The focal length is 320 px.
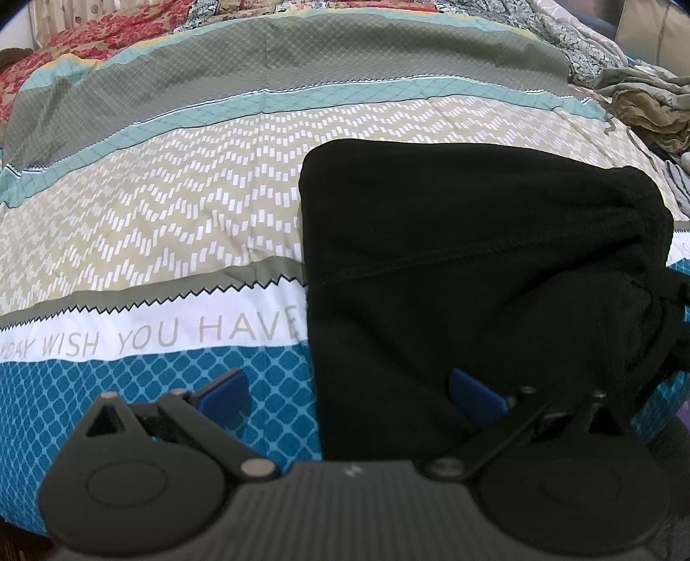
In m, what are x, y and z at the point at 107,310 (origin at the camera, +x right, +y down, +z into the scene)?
(-0.176, 0.009, 0.181)

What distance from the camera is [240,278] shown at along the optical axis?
0.197 metres

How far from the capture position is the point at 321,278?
0.545ft

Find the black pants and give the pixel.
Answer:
(475, 259)

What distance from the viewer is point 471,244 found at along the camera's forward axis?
155mm

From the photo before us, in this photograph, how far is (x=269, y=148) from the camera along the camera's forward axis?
0.966ft

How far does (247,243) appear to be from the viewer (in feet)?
0.703

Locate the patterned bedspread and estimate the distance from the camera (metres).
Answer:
(151,225), 0.227 metres

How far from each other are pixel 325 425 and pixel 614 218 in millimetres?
200

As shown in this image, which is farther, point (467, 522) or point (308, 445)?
point (308, 445)

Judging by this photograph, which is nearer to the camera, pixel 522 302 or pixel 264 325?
pixel 522 302

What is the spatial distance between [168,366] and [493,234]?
19.2 cm

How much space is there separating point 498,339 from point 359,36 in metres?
0.569

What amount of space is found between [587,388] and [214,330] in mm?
205

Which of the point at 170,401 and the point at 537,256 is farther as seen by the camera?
the point at 537,256

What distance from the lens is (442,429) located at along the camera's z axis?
0.121 meters

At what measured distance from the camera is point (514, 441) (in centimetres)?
6.8

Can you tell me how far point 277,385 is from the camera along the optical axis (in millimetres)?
160

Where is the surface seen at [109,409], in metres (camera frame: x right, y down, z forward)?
(-0.075, 0.035, 0.073)
